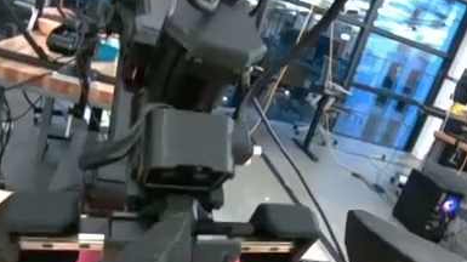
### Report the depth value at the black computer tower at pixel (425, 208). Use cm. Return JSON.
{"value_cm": 326.3}

